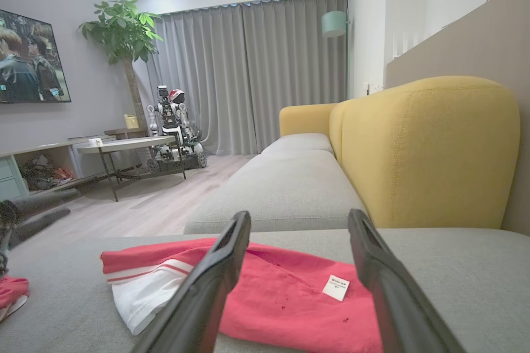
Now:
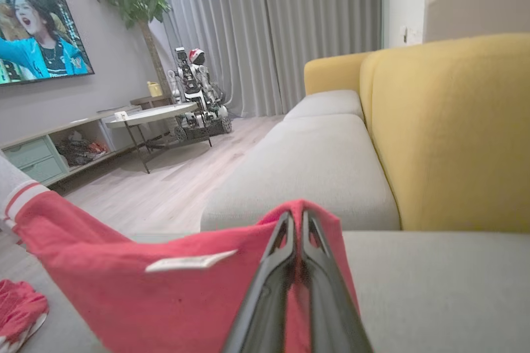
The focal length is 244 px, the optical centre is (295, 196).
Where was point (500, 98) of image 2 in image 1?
[445, 118]
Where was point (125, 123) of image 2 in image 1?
[99, 149]
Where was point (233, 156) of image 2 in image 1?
[208, 187]
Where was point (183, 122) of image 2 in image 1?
[157, 155]
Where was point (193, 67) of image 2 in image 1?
[173, 104]
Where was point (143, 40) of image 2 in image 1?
[125, 77]
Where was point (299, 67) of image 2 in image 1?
[274, 114]
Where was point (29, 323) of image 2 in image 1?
[9, 302]
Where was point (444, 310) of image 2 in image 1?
[418, 269]
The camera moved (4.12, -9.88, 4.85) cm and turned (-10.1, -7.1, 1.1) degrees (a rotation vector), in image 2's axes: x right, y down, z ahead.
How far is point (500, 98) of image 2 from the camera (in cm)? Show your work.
Match in image 1: (445, 118)
Lens distortion: too large to triangulate
Depth by eye: about 39.6 cm
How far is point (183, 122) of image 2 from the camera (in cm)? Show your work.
Match in image 1: (157, 155)
Lens distortion: small
Corrected for the turn = (157, 155) rotated by (10.1, 7.1, -1.1) degrees = (188, 115)
Disparity in y = 115 - 122 = -7 px, too small to triangulate
Depth by eye: about 296.5 cm
